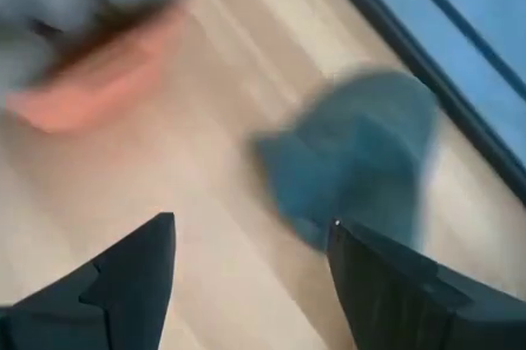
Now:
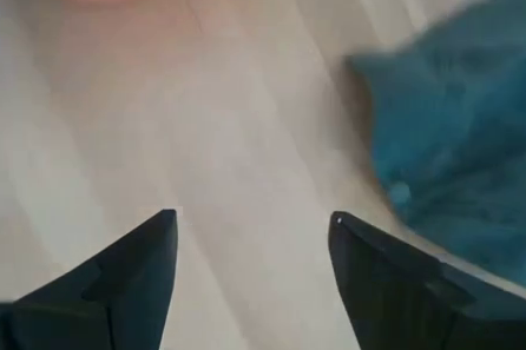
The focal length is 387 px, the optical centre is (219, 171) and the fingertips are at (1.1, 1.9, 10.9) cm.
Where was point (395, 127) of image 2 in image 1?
[286, 182]
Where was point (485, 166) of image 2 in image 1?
[357, 199]
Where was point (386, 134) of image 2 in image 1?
[281, 188]
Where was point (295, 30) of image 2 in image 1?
[211, 128]
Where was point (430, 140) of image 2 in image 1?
[313, 186]
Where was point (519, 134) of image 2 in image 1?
[373, 174]
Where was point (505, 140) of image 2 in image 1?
[365, 180]
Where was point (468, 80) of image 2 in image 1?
[328, 146]
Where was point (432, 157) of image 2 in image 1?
[319, 198]
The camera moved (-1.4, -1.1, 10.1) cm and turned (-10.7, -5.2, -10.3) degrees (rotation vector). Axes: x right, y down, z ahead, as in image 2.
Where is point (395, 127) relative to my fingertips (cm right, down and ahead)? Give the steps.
In image 1: (286, 182)
Lens distortion: small
Corrected for the turn = (286, 182) rotated by (10.7, 5.2, 10.3) degrees = (327, 125)
Shift in x = 327 - 395 = -68 px
Pixels from centre = 327 - 219 = 108 px
Depth = (focal length · move right - pixels from centre · move ahead) / shift = (387 · (-1.4) - 108 · 10.1) / (-68) = (-541.8 - 1090.8) / (-68) = -1632.6 / (-68) = 24.0 cm
Right of the camera = (x - centre x) · depth / focal length = (395 - 219) · 24.0 / 387 = 10.9 cm
Down from the camera = (y - centre y) · depth / focal length = (127 - 171) · 24.0 / 387 = -2.7 cm
From the fingertips = (right, down, depth) - fingertips = (10.9, -2.7, 24.0) - (1.1, 1.9, 10.9) = (9.8, -4.6, 13.1) cm
Between the fingers? no
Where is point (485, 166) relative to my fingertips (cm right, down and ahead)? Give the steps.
In image 1: (357, 199)
Lens distortion: small
Corrected for the turn = (357, 199) rotated by (10.7, 5.2, 10.3) degrees = (397, 155)
Shift in x = 397 - 485 = -88 px
Pixels from centre = 397 - 219 = 178 px
Depth = (focal length · move right - pixels from centre · move ahead) / shift = (387 · (-1.4) - 178 · 10.1) / (-88) = (-541.8 - 1797.8) / (-88) = -2339.6 / (-88) = 26.6 cm
Right of the camera ≈ 18.5 cm
Down from the camera ≈ -0.3 cm
From the fingertips = (right, down, depth) - fingertips = (18.5, -0.3, 26.6) - (1.1, 1.9, 10.9) = (17.4, -2.2, 15.7) cm
Between the fingers? no
